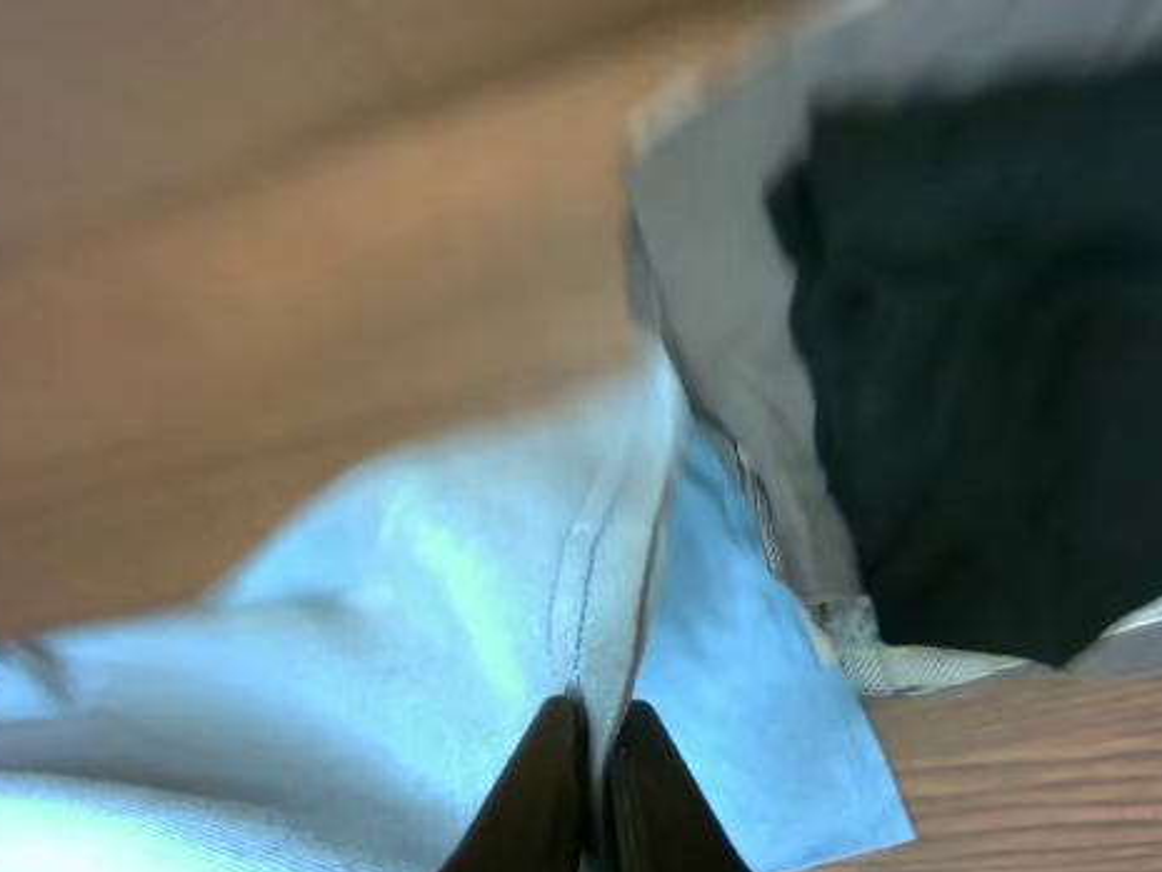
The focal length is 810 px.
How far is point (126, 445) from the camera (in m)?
0.48
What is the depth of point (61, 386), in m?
0.49
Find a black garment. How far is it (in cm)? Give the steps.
Position in the image: (1105, 383)
Edge pixels: (1062, 81), (1143, 604)
Size in pixels = √((1143 − 1062)² + (604 − 81)²) = 529 px
Real size ≈ 17.9 cm
Depth = focal length × real size / size in pixels = 810 × 17.9 / 529 = 27.4 cm
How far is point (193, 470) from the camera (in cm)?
46.5
